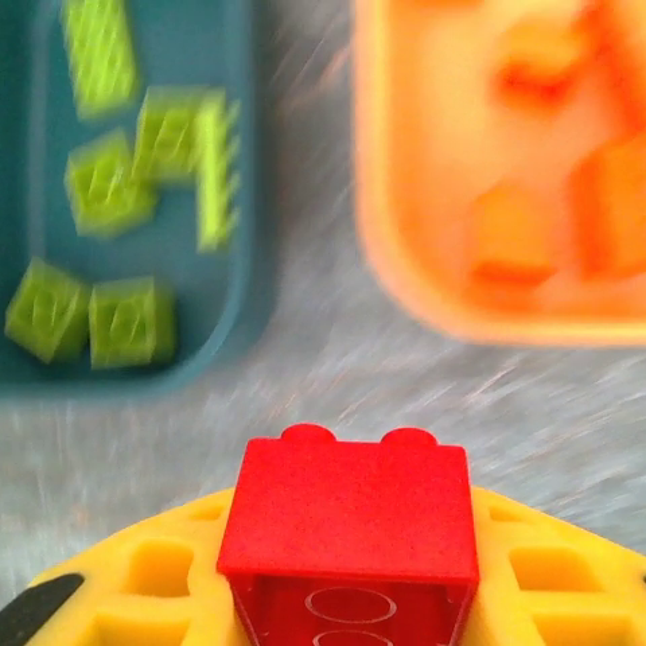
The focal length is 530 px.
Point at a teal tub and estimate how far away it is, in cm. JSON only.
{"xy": [0, 117], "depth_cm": 27.1}
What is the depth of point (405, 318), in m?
0.24
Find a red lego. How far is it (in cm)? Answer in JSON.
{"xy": [347, 548], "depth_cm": 6.1}
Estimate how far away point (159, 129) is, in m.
0.25
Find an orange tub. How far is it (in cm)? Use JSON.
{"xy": [572, 160], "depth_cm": 22.8}
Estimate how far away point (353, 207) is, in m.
0.25
